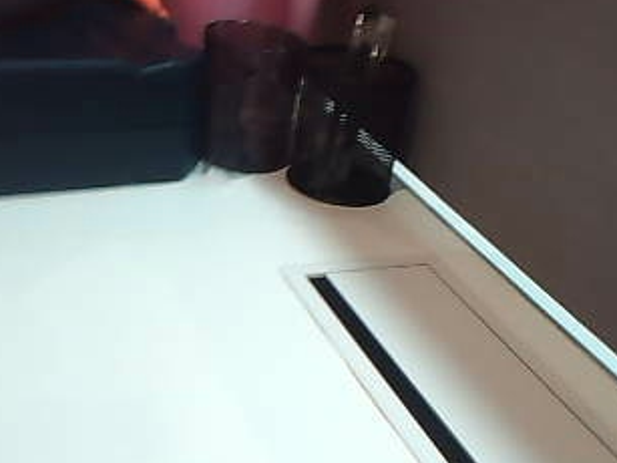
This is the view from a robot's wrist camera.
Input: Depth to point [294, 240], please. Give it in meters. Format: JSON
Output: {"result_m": 0.640}
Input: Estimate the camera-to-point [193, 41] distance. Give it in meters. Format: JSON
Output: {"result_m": 0.764}
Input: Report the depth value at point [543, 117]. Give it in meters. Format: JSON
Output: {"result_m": 0.564}
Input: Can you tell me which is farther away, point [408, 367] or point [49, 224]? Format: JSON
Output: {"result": "point [49, 224]"}
